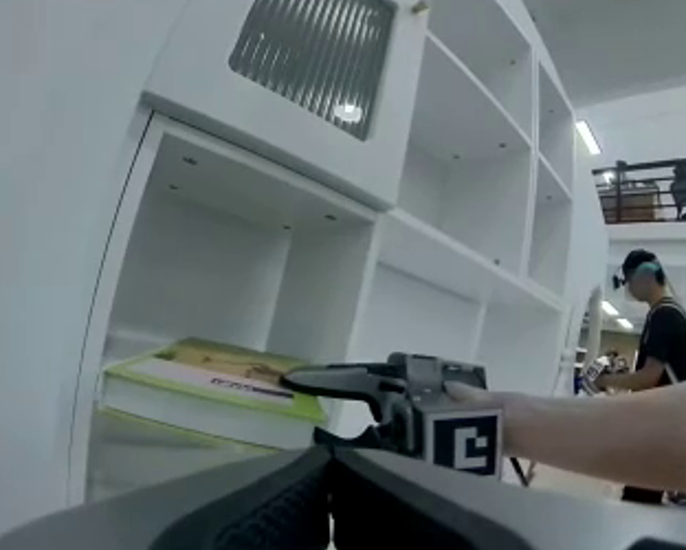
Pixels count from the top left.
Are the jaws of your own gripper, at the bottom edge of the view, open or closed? Closed, or nearly so.
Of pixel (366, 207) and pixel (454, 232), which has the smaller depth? Pixel (366, 207), I think.
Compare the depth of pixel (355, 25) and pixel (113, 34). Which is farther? My answer is pixel (355, 25).
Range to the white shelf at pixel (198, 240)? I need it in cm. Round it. It's 51 centimeters away.
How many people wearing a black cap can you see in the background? There is one person wearing a black cap in the background.
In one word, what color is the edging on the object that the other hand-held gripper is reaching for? Green
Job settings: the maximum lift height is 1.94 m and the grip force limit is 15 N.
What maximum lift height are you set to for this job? My maximum lift height is set to 1.94 m.
